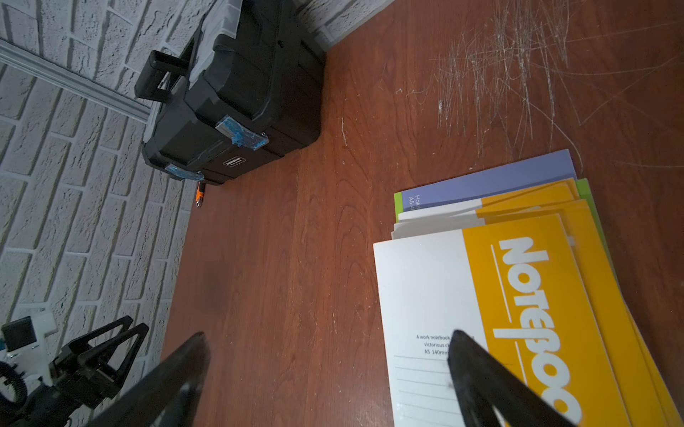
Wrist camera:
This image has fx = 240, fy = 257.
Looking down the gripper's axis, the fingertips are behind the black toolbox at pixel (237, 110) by 0.282 metres.
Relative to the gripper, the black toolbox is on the left.
